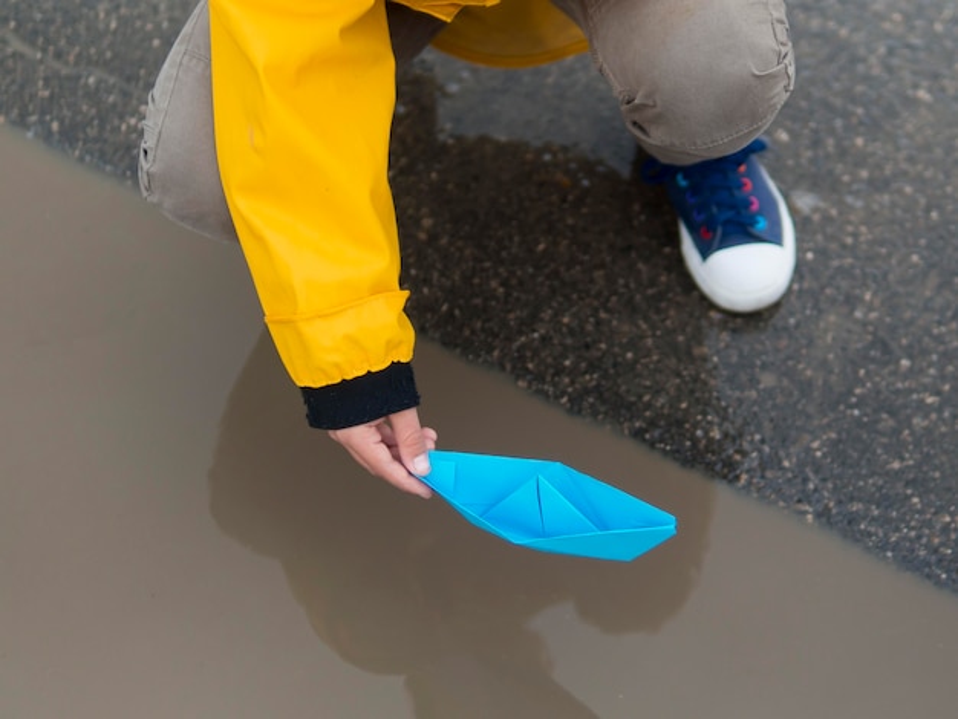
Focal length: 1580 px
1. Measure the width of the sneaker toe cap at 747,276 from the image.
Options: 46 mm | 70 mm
70 mm
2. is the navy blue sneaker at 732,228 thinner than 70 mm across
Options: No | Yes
No
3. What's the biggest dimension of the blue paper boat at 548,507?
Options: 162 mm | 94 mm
162 mm
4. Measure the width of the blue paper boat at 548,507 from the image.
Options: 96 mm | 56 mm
56 mm
